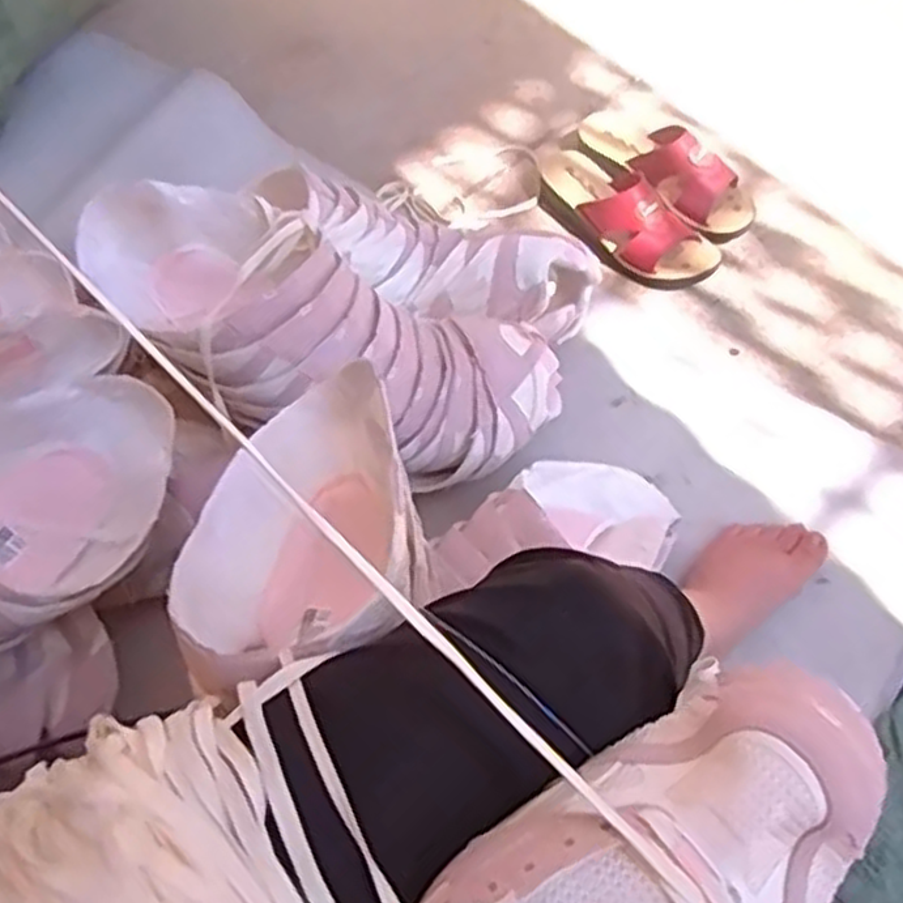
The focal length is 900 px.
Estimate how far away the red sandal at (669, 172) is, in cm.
102.3
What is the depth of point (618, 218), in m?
0.95
